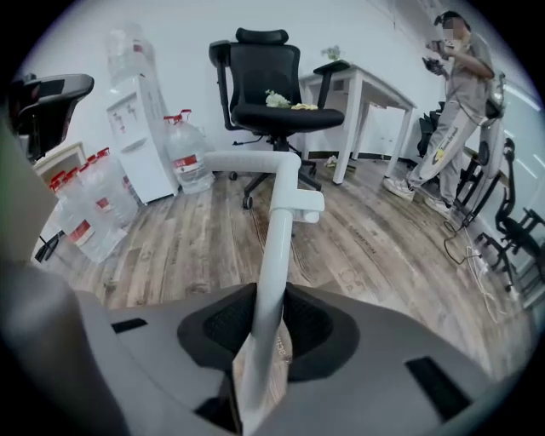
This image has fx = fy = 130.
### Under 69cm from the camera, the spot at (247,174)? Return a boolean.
false

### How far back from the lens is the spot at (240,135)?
93cm.

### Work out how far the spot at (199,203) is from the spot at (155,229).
roughly 29cm

